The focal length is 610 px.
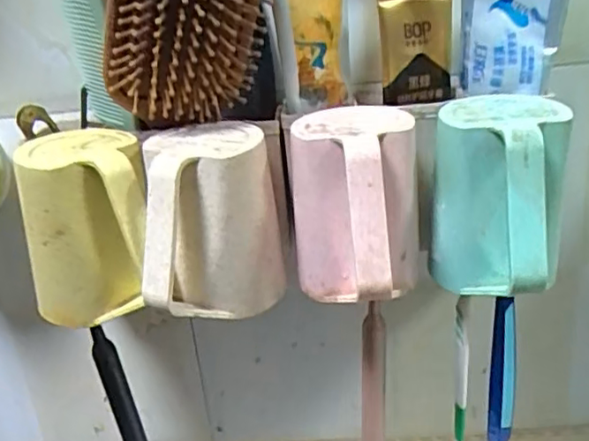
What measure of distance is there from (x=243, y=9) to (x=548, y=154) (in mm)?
171

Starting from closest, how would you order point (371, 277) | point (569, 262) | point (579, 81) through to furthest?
point (371, 277) < point (579, 81) < point (569, 262)

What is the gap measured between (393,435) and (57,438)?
0.957 ft

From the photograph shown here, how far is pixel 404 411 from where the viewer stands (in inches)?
20.49

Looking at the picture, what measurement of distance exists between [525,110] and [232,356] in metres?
0.291

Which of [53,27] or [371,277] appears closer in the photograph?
[371,277]

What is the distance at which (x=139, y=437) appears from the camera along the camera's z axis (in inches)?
16.61

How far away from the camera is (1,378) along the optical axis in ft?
1.653

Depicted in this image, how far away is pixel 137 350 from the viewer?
1.592 feet

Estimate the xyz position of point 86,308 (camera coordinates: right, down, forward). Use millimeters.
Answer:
(-117, 50, 342)

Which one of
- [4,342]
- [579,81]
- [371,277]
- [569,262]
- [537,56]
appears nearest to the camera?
[371,277]

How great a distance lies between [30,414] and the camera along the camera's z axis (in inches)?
20.31

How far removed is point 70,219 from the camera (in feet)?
1.041

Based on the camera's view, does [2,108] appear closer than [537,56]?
No

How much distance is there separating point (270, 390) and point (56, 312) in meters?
0.213

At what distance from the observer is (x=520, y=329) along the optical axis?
0.474 meters

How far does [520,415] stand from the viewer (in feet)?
1.668

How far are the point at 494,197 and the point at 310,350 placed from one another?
0.219 meters

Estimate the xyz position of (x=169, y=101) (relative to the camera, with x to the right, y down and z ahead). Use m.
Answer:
(-0.069, -0.065, 0.334)

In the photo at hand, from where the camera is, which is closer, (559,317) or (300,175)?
(300,175)

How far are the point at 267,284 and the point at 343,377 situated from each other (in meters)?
0.181

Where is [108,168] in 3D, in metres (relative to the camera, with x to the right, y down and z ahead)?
(-0.097, -0.027, 0.315)

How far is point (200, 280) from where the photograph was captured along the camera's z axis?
1.109 feet
